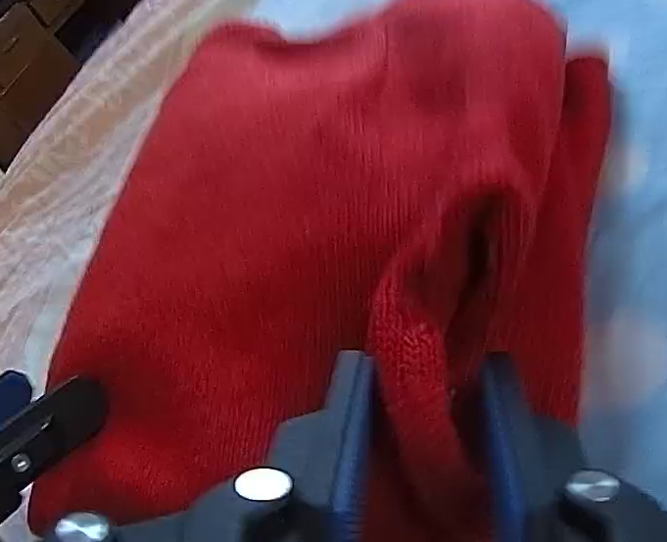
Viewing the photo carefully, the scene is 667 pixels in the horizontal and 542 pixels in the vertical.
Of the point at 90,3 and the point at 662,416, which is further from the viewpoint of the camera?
the point at 90,3

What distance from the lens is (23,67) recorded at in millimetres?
1629

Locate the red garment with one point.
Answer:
(337, 164)

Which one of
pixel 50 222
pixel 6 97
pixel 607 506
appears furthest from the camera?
pixel 6 97

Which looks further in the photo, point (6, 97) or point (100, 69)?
point (6, 97)

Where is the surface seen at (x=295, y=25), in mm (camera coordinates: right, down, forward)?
(-31, -174, 407)

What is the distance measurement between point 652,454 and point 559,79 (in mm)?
125

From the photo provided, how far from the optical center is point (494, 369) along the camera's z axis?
4.20 inches

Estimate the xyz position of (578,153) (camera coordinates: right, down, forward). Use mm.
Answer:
(79, -37, 180)

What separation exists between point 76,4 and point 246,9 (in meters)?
1.699

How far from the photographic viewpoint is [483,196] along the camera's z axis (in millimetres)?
128

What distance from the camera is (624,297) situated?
0.156 m

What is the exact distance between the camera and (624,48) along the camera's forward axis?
21.7cm

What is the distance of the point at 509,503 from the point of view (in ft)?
0.248

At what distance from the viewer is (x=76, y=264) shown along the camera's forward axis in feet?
1.172

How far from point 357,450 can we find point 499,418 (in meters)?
0.024

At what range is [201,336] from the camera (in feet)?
0.598

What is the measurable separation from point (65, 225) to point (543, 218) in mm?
363
